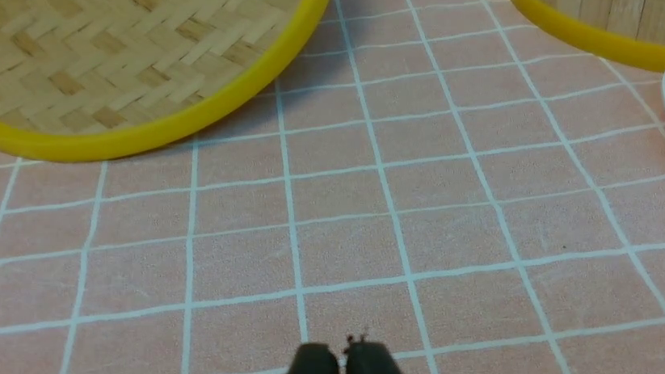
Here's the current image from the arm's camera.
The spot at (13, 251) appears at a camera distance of 0.339 m.
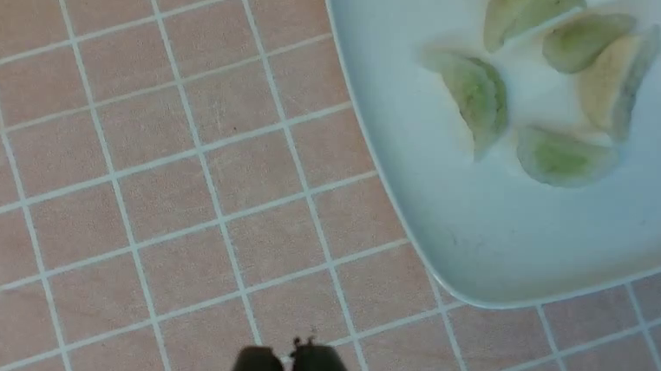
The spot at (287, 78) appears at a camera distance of 0.423 m.
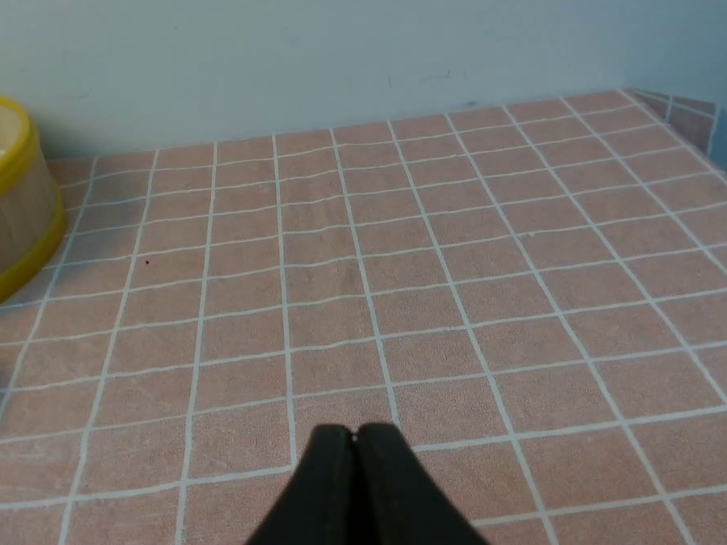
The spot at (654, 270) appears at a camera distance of 0.405 m.
